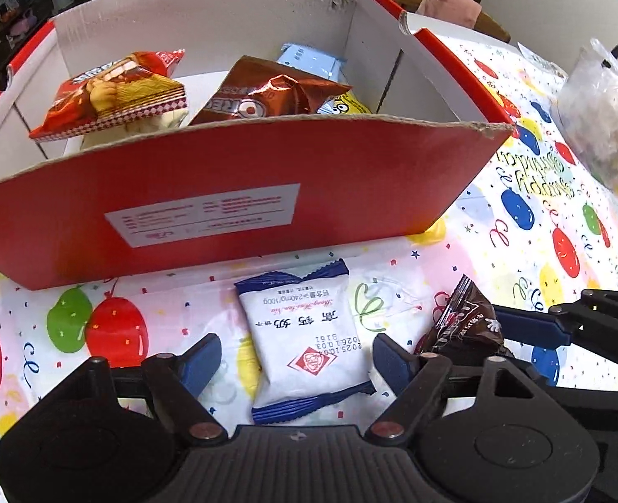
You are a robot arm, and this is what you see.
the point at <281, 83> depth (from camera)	14.7 centimetres
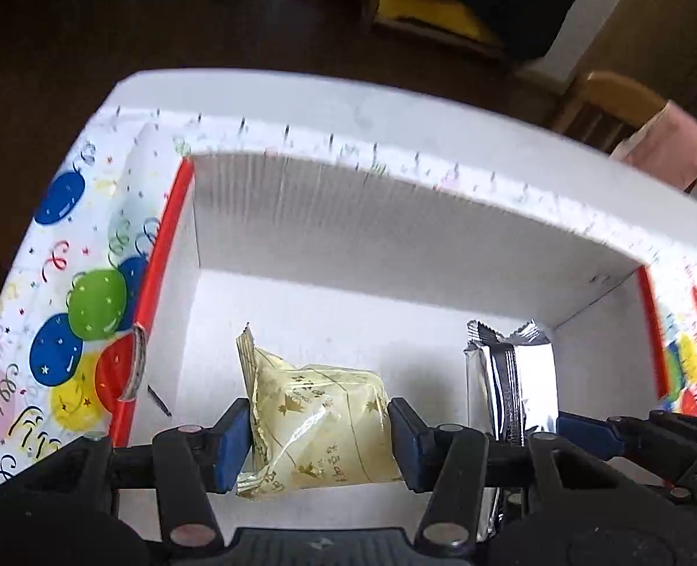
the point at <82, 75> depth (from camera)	128.9 centimetres
